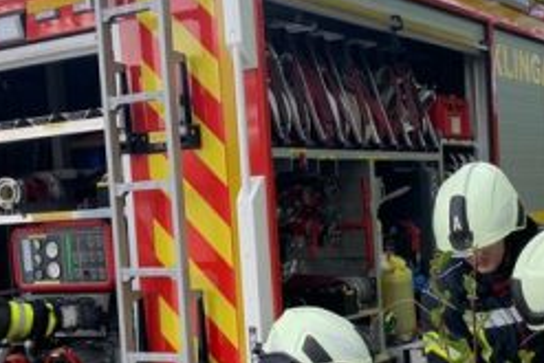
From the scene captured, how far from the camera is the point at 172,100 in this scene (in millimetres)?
3216

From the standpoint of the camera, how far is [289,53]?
4.25 metres

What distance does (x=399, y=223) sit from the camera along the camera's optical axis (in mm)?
4907

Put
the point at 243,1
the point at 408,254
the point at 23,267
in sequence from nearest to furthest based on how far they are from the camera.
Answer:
1. the point at 243,1
2. the point at 23,267
3. the point at 408,254

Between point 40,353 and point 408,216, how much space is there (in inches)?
76.1

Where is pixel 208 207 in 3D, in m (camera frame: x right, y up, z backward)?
(-0.21, -0.09, -3.28)

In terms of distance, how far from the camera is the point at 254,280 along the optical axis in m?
3.09

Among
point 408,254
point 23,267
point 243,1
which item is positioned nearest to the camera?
point 243,1

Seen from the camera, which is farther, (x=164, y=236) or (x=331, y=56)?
(x=331, y=56)

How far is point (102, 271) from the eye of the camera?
381 centimetres

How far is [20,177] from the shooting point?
14.2 feet

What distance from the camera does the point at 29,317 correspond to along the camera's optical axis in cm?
358

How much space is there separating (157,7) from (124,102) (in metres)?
0.32

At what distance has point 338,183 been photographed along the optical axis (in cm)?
427

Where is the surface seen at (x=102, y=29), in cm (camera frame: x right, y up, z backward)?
(-55, 49, -335)

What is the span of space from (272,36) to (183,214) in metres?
1.27

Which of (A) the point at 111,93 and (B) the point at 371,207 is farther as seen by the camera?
(B) the point at 371,207

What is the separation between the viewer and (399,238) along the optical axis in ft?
16.0

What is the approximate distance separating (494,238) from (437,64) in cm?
198

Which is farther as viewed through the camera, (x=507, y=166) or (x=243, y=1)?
(x=507, y=166)

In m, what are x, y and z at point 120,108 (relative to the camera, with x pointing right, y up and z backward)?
(-0.50, 0.24, -3.39)

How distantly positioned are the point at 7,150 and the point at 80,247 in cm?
91

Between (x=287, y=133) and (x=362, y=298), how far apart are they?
28.5 inches
